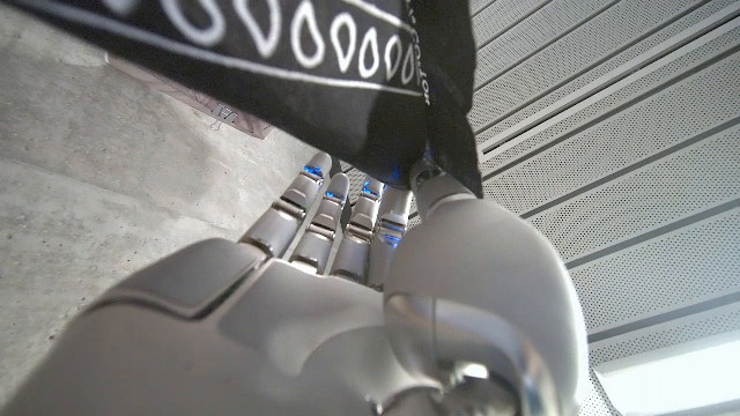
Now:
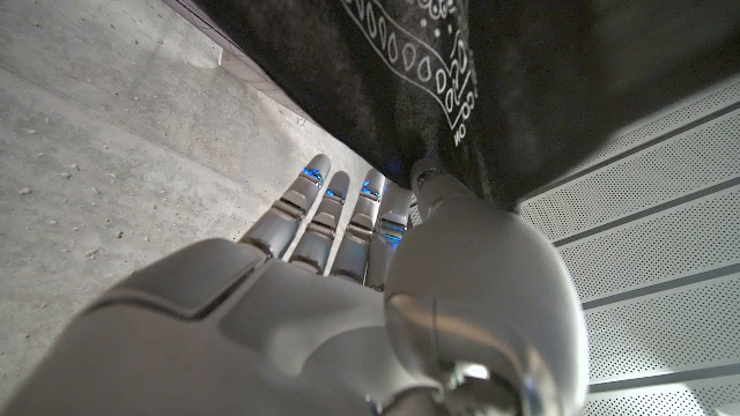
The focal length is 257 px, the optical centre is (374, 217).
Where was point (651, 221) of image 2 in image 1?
[552, 213]
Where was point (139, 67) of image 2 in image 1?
out of view
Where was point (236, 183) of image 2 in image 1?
[132, 198]
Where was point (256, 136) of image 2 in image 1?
[160, 143]
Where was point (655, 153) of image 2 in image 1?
[555, 152]
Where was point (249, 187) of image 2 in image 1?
[150, 201]
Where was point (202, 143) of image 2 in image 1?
[83, 156]
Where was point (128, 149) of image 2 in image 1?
out of view
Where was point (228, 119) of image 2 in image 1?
[121, 126]
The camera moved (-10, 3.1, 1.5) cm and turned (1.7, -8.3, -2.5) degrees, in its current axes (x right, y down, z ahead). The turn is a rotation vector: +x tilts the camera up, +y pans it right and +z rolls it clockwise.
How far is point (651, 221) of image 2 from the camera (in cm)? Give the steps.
Same point in image 1: (552, 213)
Lens distortion: small
Without the rotation = (552, 213) rotated by (-1.7, 8.3, 2.5) degrees = (614, 230)
Parallax in x = 614 - 651 = -37 px
Pixels from centre = 614 - 374 = 240 px
Depth = (focal length * move right - pixels from centre * move ahead) / parallax = (257 * (-10) - 240 * 1.5) / (-37) = (-2570 - 360) / (-37) = -2930 / (-37) = 79.2 cm
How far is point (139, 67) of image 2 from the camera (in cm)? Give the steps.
Same point in image 1: out of view, so can't triangulate
Depth: about 48.3 cm
